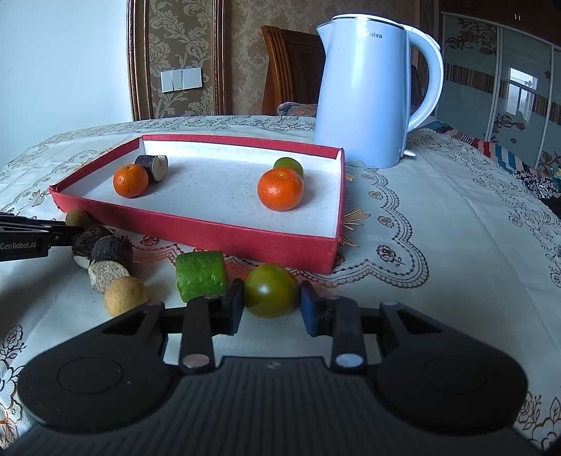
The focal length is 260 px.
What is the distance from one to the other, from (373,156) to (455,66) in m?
3.472

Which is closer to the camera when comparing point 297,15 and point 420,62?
point 297,15

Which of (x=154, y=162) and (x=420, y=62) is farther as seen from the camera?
(x=420, y=62)

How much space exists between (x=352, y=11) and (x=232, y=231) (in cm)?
187.6

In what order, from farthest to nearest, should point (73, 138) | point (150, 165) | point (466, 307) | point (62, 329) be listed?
1. point (73, 138)
2. point (150, 165)
3. point (466, 307)
4. point (62, 329)

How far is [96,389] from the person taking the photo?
38 mm

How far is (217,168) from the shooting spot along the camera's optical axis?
0.333m

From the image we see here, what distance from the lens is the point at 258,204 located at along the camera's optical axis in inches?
10.23

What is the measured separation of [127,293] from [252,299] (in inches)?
3.13

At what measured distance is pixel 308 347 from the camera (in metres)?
0.136

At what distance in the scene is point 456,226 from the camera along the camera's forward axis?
238 millimetres

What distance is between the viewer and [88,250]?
0.168 meters

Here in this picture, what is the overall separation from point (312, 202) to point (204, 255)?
6.05 inches

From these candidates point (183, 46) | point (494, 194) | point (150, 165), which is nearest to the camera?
point (150, 165)

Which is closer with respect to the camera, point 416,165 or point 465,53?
point 416,165

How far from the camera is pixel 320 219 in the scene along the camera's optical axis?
0.242m

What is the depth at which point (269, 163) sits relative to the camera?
0.340 metres

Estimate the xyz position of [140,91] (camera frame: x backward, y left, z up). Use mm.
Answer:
(-815, 503, 498)

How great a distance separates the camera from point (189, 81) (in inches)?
36.27

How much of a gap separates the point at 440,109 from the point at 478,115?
1.868 feet

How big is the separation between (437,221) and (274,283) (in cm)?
21.7

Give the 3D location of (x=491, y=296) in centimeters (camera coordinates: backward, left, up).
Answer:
(-15.4, -18.2, -6.2)

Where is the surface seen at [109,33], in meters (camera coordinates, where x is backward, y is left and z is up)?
(-0.644, 0.611, 0.707)
